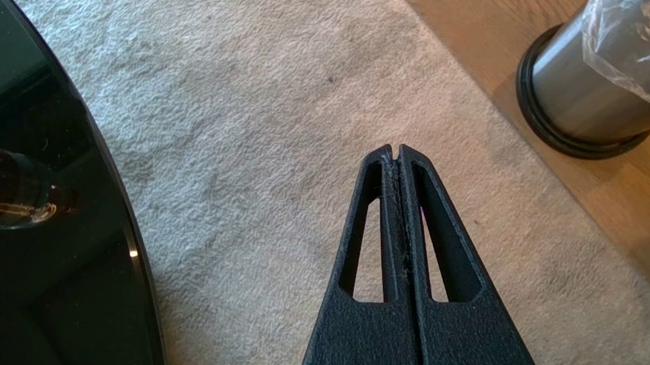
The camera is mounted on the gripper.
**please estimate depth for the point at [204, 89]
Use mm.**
750 millimetres

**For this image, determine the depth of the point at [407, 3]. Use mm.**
769 millimetres

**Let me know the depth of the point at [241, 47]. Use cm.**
76 centimetres

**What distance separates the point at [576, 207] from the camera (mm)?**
683 millimetres

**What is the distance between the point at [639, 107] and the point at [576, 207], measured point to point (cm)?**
20 centimetres

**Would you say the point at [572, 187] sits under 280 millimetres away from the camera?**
No

